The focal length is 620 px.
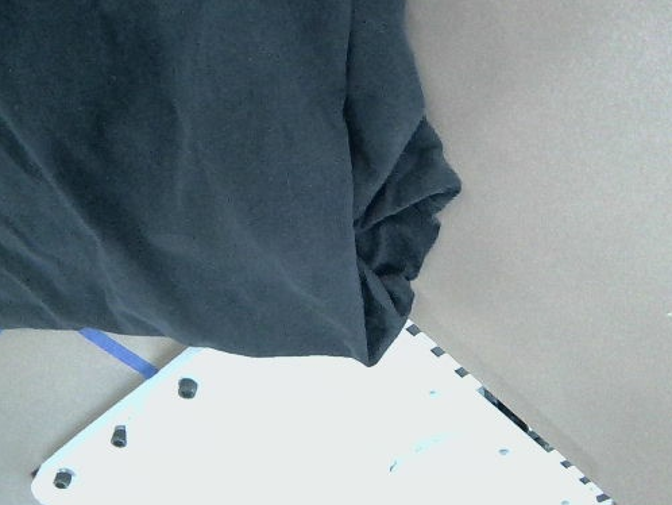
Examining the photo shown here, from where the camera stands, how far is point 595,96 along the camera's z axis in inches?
9.64

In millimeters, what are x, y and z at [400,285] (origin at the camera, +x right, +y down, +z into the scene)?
(28, 14, 276)

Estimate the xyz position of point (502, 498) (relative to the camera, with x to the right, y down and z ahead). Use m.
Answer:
(0.099, 0.147, 0.382)

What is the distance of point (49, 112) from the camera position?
226 mm

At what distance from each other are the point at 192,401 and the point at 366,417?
9.6 centimetres

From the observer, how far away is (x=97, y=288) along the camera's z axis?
28.0 centimetres

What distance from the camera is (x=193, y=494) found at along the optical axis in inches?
15.18

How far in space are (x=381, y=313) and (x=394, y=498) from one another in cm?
16.9

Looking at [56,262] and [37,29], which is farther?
[56,262]

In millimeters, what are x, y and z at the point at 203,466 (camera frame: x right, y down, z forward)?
(-79, 127, 370)

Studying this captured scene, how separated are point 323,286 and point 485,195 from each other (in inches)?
3.19

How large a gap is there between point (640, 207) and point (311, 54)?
158 millimetres

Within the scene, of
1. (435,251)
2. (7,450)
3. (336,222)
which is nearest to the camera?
(336,222)

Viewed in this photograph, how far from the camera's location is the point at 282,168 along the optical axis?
0.226 meters

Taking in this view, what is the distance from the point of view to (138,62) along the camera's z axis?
0.715 ft

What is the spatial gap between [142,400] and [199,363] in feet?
0.149

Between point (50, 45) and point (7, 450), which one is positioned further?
point (7, 450)

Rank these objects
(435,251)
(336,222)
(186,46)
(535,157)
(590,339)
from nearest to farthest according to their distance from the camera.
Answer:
(186,46), (336,222), (535,157), (435,251), (590,339)

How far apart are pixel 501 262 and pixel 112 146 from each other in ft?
0.576

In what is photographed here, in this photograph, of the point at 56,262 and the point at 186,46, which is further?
the point at 56,262

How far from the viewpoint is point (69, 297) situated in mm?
288

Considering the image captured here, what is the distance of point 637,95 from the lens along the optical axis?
244mm

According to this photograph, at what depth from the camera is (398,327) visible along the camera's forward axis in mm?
270
